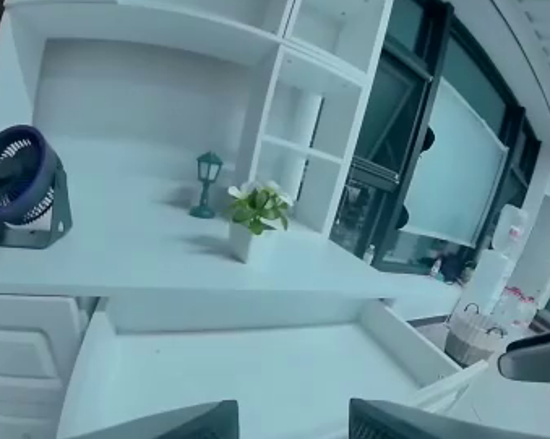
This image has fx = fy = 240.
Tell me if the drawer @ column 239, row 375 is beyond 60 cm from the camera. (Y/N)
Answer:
N
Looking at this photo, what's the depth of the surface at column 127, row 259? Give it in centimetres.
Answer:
35.9 cm or so.
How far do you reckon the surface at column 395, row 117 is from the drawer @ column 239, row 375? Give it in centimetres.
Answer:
Straight line: 183.1 cm.
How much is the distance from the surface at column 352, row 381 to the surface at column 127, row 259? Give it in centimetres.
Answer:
Estimated: 43.1 cm.
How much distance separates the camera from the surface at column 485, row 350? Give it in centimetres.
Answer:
109.4 cm or so.
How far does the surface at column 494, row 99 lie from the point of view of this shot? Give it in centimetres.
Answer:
Approximately 202.4 cm.
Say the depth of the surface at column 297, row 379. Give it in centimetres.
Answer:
Somewhere near 33.8 cm.
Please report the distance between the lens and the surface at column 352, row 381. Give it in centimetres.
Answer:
Roughly 35.0 cm from the viewpoint.
